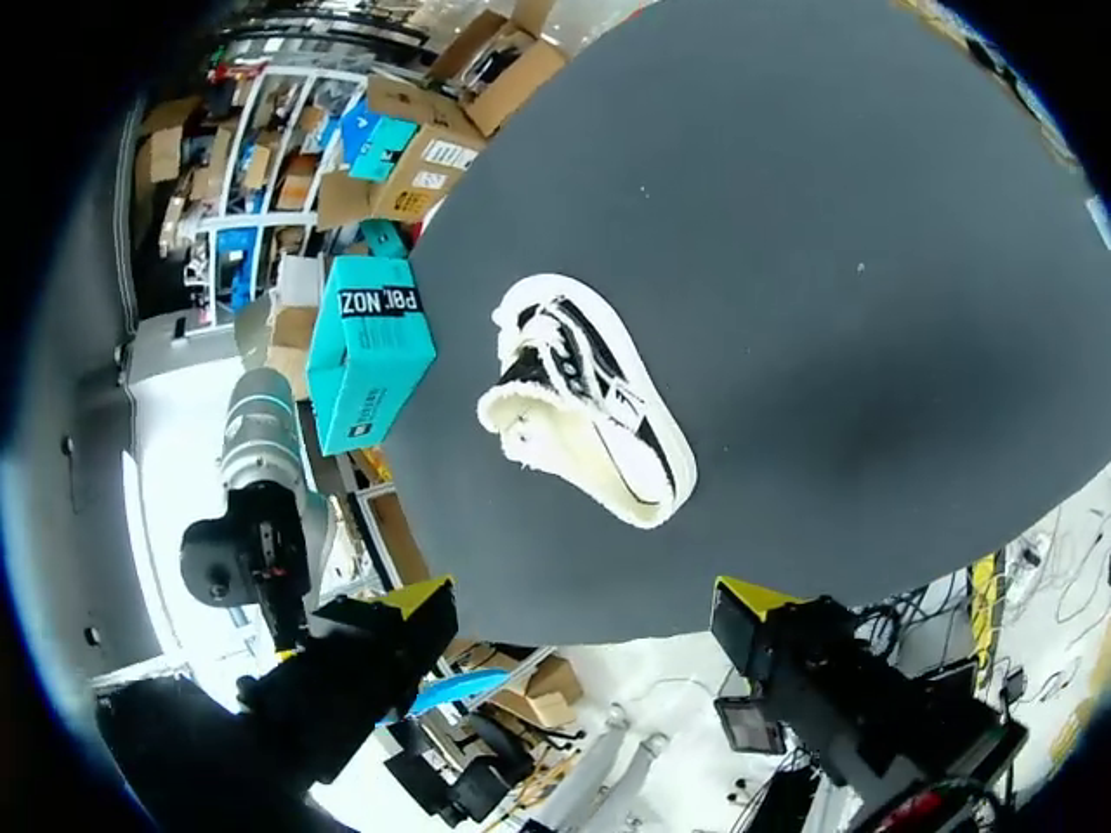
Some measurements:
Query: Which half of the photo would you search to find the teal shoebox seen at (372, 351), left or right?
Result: Left.
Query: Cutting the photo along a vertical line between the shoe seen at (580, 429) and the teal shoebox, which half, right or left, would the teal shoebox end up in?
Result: Left.
